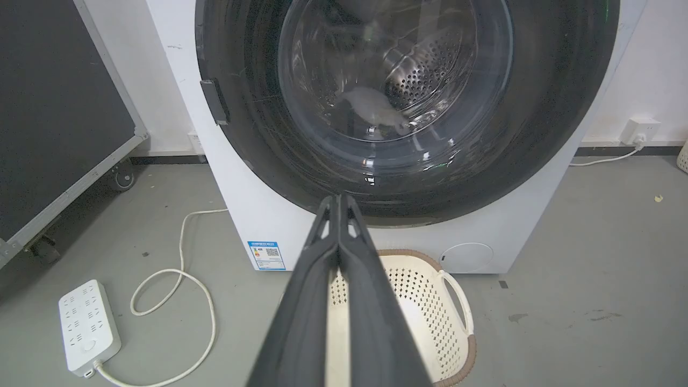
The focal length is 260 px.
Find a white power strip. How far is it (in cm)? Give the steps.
Position in the image: (89, 329)
Endpoints: (63, 337), (113, 321)
Apparent span = sqrt((113 - 63)^2 + (337 - 321)^2) = 52 px
Real span: about 11.4 cm
Depth = focal length * real span / apparent span = 260 * 11.4 / 52 = 57.0 cm
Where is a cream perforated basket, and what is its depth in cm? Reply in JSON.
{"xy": [443, 336], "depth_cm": 47.5}
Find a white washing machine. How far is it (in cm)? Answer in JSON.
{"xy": [414, 104], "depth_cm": 41.2}
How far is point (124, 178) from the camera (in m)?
1.035
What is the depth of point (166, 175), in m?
1.117
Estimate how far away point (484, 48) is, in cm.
33.2
